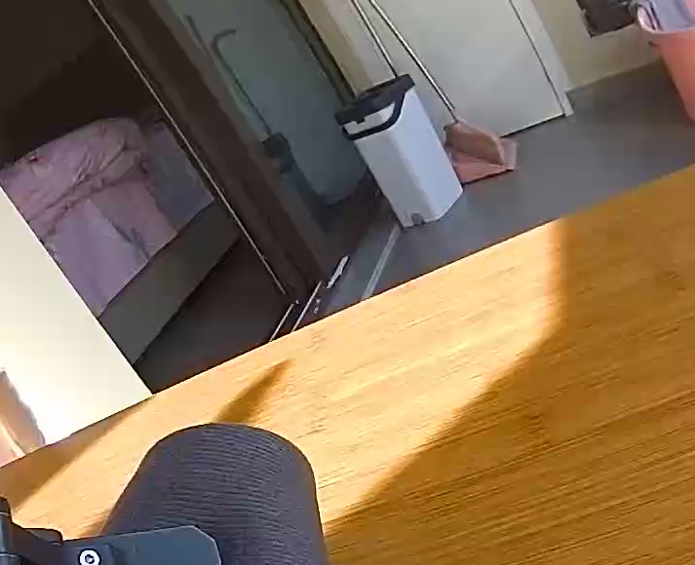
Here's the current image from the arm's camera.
How far away does the spot at <686, 361> sit from the point where this was shot?
=> 25 cm.
What's the camera's distance to the spot at <321, 9>?
=> 240 cm.
How far is the spot at <209, 207> from me, looking through this camera?
=> 258 cm.
Would you say the table @ <624, 430> is behind the spot at <281, 46>, depth-wise, from the camera's view? (Y/N)
=> N.
I need the depth offset of the spot at <449, 60> relative to the spot at <126, 338>, please.
=> 37 cm.
The table @ <624, 430> is how far from the spot at <209, 207>?
=> 244 cm.
How far into the scene is the spot at <293, 374>, counting from the camera?
=> 39 cm.
How far does the spot at <321, 9> sit from the spot at <281, 46>?
=> 19 cm.
